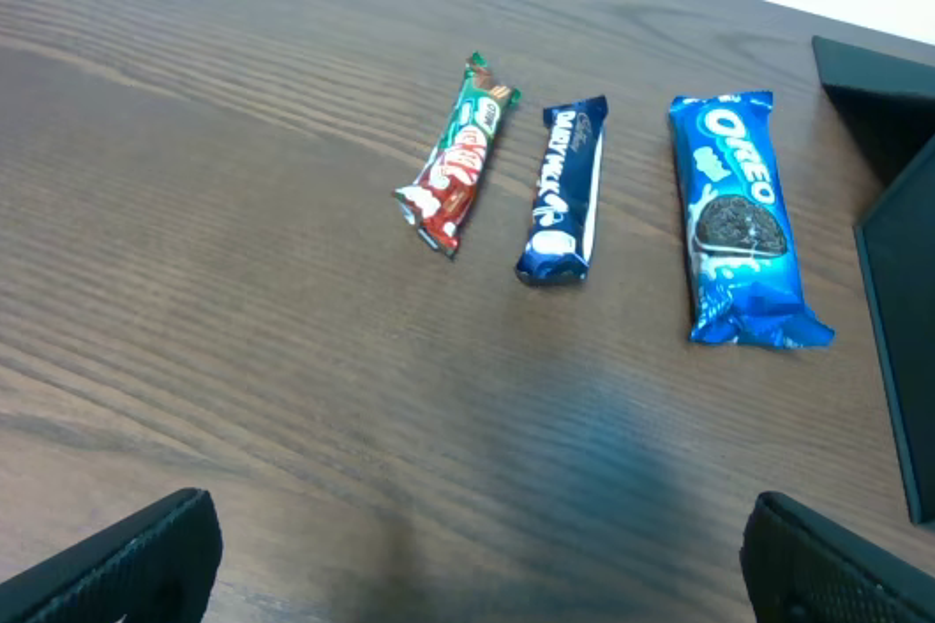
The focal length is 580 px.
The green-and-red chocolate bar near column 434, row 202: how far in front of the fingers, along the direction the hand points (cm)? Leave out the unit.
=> 19
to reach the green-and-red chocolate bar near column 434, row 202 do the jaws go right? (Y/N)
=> N
